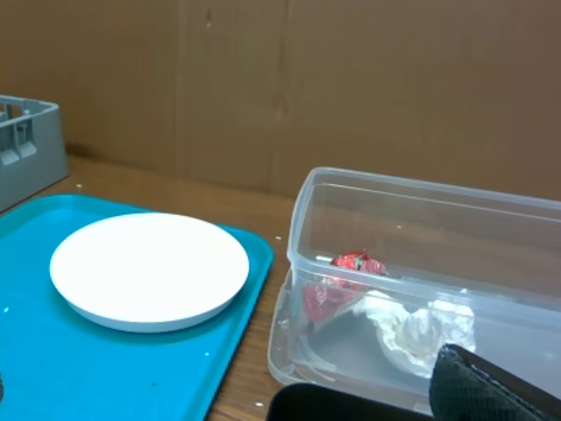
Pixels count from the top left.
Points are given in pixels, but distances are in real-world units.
**Say how far point [88, 207] is from point [450, 388].**
50.9 cm

**Report the depth value at point [88, 207].**
52.5 cm

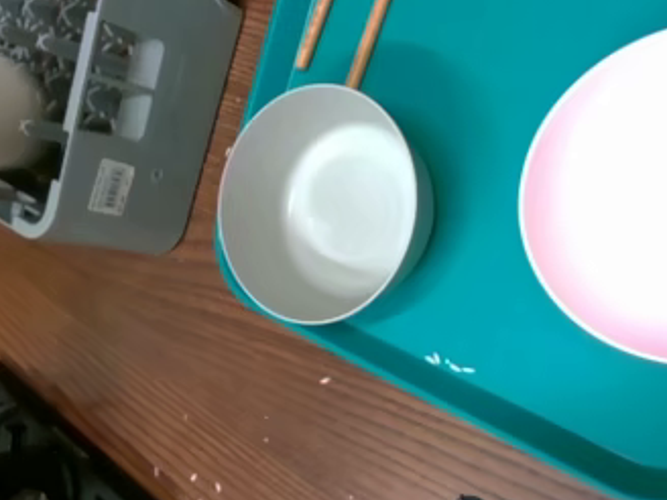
**Say how far point [249, 236] is from point [127, 346].**
17.1 cm

**Report the depth value at point [182, 427].**
44.7 cm

